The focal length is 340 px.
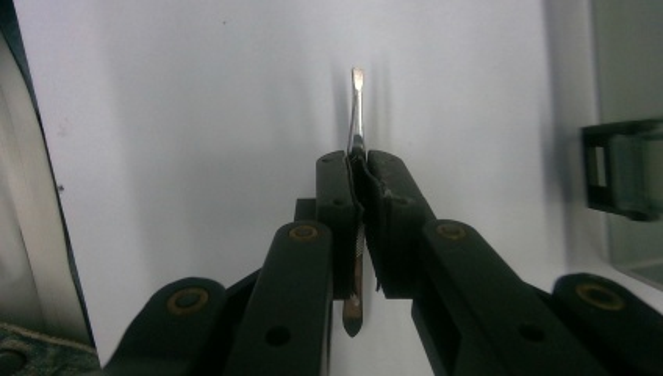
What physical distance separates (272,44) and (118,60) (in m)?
0.053

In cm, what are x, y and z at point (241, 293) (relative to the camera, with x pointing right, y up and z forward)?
(-1.7, -2.1, 6.7)

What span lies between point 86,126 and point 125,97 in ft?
0.057

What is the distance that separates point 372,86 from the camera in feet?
0.370

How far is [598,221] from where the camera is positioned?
11.6cm

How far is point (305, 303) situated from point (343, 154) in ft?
0.179

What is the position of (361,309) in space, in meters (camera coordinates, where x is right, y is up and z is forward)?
(0.010, -0.039, 0.109)

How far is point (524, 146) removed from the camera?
0.113 meters

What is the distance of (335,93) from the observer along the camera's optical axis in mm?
113

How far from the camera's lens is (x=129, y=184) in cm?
11.8

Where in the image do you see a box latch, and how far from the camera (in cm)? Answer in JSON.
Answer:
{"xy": [616, 168], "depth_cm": 9.4}

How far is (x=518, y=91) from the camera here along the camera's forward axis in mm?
112

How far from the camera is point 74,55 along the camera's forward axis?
0.377 ft

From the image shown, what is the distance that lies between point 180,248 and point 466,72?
11.5 centimetres

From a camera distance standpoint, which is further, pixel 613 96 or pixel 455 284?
pixel 613 96

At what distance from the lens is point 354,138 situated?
108 millimetres

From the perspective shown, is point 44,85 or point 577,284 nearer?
point 577,284
